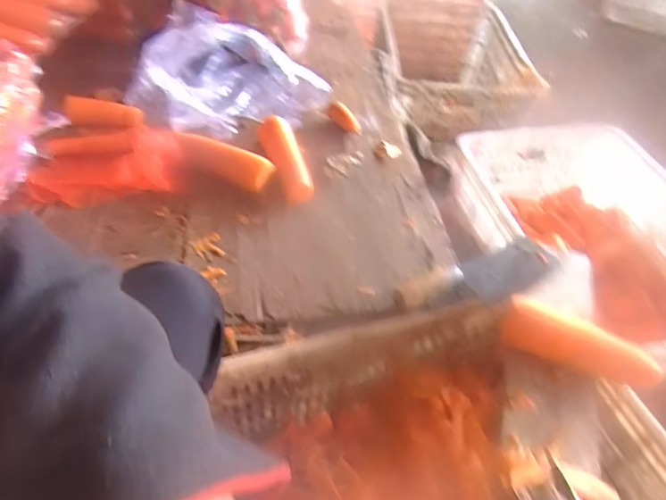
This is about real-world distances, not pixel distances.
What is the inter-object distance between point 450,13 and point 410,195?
38.13 inches

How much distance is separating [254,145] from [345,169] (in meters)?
0.17

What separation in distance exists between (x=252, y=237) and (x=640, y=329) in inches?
24.76

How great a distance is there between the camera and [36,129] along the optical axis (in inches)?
28.53

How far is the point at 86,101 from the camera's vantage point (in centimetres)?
86.8

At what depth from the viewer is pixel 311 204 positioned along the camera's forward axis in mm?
788

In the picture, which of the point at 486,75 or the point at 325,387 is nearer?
the point at 325,387

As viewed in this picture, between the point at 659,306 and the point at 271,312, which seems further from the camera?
the point at 659,306

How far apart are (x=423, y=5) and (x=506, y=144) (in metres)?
0.73

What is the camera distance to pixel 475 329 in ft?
2.38

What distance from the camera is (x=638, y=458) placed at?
588mm

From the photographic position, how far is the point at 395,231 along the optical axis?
30.40 inches

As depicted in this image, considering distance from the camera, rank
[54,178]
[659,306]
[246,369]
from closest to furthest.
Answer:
[246,369]
[54,178]
[659,306]

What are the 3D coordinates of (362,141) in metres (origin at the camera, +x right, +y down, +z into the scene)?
(0.052, -0.196, 0.913)

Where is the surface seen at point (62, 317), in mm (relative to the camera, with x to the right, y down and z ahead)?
(-113, 28, 211)

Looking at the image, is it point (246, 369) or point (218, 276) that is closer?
point (246, 369)

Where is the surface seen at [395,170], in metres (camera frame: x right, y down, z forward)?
(0.109, -0.139, 0.880)

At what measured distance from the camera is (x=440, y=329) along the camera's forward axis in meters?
0.68

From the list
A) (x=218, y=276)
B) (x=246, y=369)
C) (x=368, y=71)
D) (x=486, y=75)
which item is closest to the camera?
(x=246, y=369)

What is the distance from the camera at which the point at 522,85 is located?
49.99 inches

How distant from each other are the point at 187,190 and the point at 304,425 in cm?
38.3

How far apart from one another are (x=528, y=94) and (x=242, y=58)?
0.69m

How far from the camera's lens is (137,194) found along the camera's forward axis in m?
0.76
